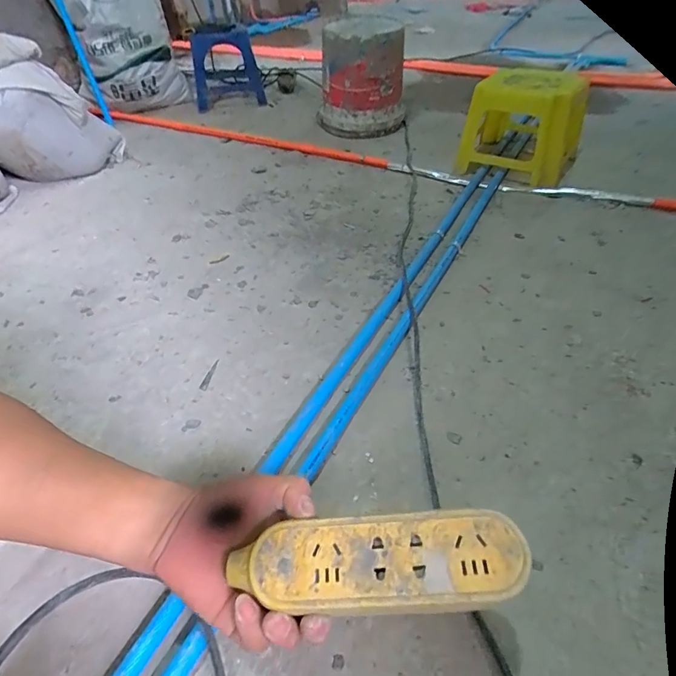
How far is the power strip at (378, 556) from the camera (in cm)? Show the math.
Edges: (225, 571), (531, 558)
Real size ≈ 19.7 cm
Apparent size = sqrt((531 - 225)^2 + (571 - 558)^2) = 306 px
Focal length ≈ 430 px
Distance = focal length * real size / apparent size = 430 * 19.7 / 306 = 27.7 cm
